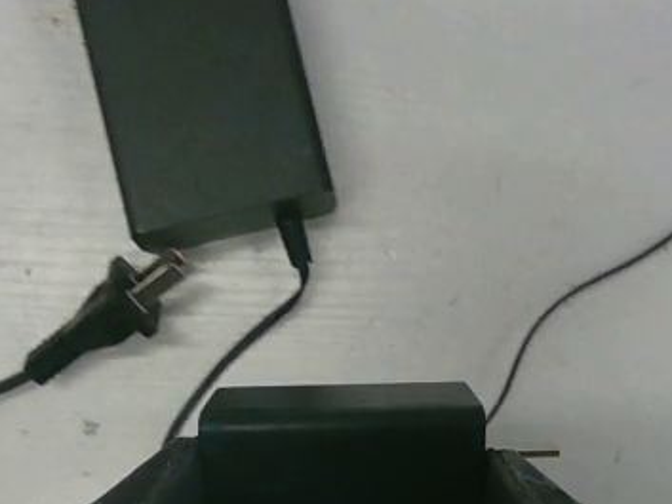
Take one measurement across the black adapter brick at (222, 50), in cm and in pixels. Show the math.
True size ≈ 5.5 cm
Opposite edges: (96, 81), (294, 34)
Apparent size = √((294 − 96)² + (81 − 34)²) = 204 px
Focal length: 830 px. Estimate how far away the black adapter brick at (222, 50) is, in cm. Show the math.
Distance = focal length × true size / apparent size = 830 × 5.5 / 204 = 22.4 cm
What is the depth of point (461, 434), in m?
0.138
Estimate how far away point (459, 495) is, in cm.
14.1
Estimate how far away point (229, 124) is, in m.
0.223
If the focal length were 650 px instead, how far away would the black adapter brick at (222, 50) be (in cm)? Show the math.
Distance = focal length × true size / apparent size = 650 × 5.5 / 204 = 17.5 cm
